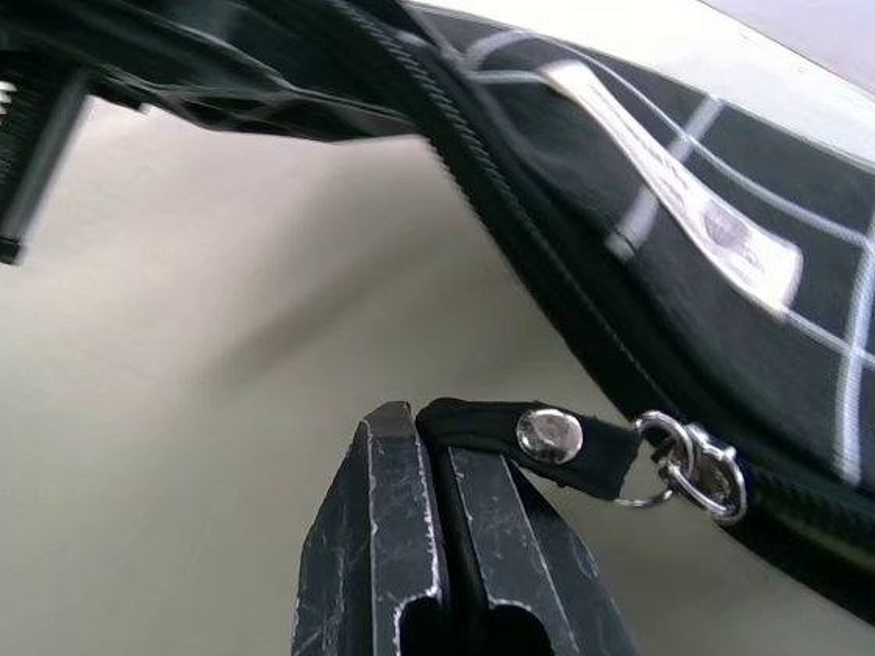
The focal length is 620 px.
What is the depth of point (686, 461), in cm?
7.5
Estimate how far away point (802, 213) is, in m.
0.12
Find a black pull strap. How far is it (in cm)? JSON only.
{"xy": [596, 452], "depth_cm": 7.6}
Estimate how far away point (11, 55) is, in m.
0.12
